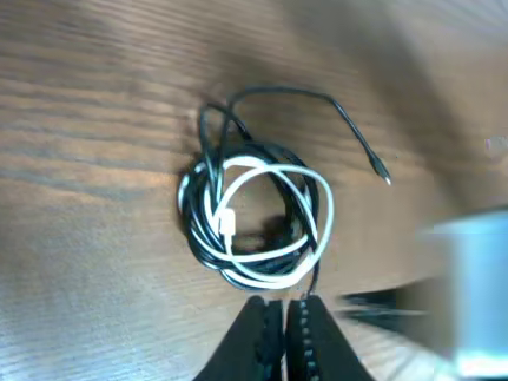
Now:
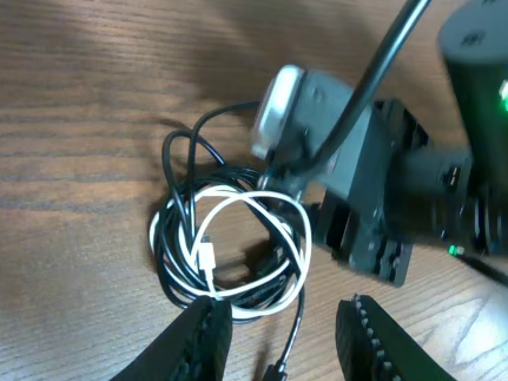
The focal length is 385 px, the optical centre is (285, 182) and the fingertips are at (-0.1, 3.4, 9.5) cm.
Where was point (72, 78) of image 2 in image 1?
[106, 64]
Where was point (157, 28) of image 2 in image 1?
[187, 25]
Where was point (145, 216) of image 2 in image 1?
[157, 207]
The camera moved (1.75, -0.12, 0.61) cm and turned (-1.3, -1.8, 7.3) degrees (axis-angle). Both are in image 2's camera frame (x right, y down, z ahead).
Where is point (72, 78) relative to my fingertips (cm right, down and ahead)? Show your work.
Same point in image 1: (106, 64)
Lens distortion: small
Corrected for the turn = (106, 64) rotated by (1.3, 1.8, -7.3) degrees = (105, 79)
Shift in x = 105 − 72 = 33 px
Pixels from centre = 105 − 285 = -180 px
Depth = (focal length × move right − pixels from centre × move ahead) / shift = (385 × 1.75 − (-180) × 0.61) / 33 = (673.75 − (-109.8)) / 33 = 783.55 / 33 = 23.7 cm
Right of the camera ≈ -13.3 cm
Down from the camera ≈ -6.5 cm
From the fingertips = (right, down, depth) − fingertips = (-13.3, -6.5, 23.7) − (-0.1, 3.4, 9.5) = (-13.2, -9.9, 14.2) cm
If I closed now, would that point be between the fingertips? no
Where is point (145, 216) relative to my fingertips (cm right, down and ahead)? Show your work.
Same point in image 1: (157, 207)
Lens distortion: small
Corrected for the turn = (157, 207) rotated by (1.3, 1.8, -7.3) degrees = (174, 213)
Shift in x = 174 − 145 = 29 px
Pixels from centre = 174 − 285 = -111 px
Depth = (focal length × move right − pixels from centre × move ahead) / shift = (385 × 1.75 − (-111) × 0.61) / 29 = (673.75 − (-67.71)) / 29 = 741.46 / 29 = 25.6 cm
Right of the camera = (x − centre x) × depth / focal length = (145 − 285) × 25.6 / 385 = -9.3 cm
Down from the camera = (y − centre y) × depth / focal length = (216 − 182) × 25.6 / 385 = 2.3 cm
From the fingertips = (right, down, depth) − fingertips = (-9.3, 2.3, 25.6) − (-0.1, 3.4, 9.5) = (-9.2, -1.1, 16.1) cm
If I closed now, would that point be between the fingertips? no
